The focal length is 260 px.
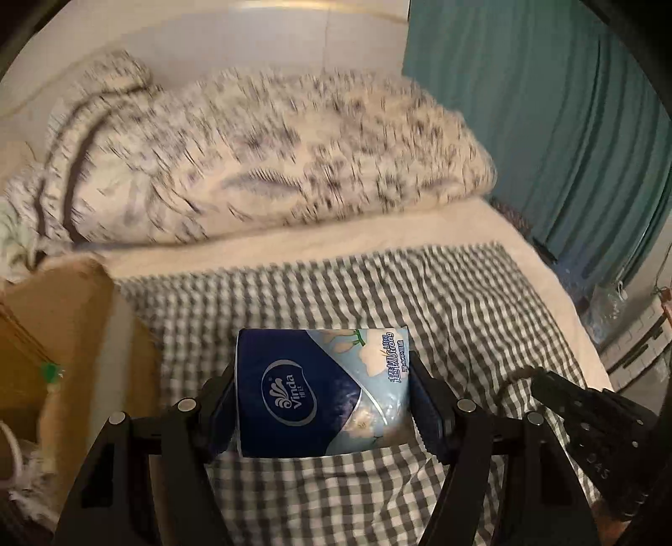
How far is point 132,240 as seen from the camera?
0.335m

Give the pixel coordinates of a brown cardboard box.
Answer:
[63,318]

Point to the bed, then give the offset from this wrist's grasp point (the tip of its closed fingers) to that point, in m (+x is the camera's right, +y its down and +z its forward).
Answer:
(318, 243), offset (-0.011, -0.105, 0.276)

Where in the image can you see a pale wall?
(209, 38)

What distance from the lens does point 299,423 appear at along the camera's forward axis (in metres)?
0.085

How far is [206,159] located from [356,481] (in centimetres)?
44.1

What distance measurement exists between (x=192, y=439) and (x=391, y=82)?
0.779 meters

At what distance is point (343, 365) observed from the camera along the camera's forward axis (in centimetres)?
9.6

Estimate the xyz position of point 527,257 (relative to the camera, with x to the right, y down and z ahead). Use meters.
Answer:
(0.423, -0.065, 0.421)

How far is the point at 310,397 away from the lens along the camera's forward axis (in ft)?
0.293

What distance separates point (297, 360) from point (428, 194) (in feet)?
1.572

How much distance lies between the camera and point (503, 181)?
1331mm

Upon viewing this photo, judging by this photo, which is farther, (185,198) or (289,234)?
(289,234)

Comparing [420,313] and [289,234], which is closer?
[420,313]

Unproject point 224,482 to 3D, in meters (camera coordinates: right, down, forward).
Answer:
(-0.090, 0.173, 0.170)

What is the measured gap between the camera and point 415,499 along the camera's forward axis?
172 mm

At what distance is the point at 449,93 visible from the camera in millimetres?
883

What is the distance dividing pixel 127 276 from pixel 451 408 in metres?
0.451

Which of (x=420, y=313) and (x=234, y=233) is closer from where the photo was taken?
(x=420, y=313)

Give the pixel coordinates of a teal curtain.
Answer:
[546, 125]

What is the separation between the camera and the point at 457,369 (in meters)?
0.269
